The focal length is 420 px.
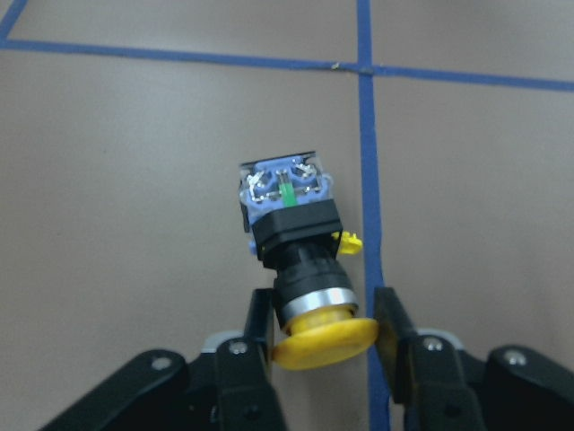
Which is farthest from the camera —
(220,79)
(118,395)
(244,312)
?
(220,79)

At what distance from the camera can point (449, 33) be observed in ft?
0.954

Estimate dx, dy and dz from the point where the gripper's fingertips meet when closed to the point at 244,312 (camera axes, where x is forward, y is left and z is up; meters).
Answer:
(0.043, 0.035, -0.009)

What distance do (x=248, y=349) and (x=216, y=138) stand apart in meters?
0.159

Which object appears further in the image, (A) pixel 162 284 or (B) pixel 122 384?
(A) pixel 162 284

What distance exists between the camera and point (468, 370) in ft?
0.359

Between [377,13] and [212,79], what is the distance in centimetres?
12.9

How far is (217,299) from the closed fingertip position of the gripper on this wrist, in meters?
0.067

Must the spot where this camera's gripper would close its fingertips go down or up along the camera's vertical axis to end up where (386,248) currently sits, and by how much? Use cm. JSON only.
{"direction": "up", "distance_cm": 2.1}

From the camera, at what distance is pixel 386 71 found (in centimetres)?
27.1

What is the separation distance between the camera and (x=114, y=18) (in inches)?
11.43

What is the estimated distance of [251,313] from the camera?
0.135m

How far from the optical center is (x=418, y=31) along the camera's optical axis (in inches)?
11.43

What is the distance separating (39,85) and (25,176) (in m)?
0.067

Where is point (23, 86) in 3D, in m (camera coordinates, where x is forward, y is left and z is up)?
(0.261, 0.169, 0.080)

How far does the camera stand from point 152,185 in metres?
0.233

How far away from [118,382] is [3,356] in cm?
13.2

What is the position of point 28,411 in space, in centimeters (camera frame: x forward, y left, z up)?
(18.1, 11.5, -8.6)

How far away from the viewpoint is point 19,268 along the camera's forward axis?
0.210m

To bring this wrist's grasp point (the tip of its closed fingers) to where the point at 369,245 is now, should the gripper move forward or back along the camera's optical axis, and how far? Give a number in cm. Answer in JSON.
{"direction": "forward", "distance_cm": 5.9}

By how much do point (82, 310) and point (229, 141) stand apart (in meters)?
0.118

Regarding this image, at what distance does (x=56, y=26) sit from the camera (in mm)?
285

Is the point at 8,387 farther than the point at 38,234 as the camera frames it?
No

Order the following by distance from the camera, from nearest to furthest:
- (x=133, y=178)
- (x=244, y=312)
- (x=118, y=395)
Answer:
(x=118, y=395) < (x=244, y=312) < (x=133, y=178)

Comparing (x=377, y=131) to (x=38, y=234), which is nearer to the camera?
(x=38, y=234)

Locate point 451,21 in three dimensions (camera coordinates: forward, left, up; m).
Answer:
(0.297, -0.112, 0.136)

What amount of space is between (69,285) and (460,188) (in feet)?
0.695
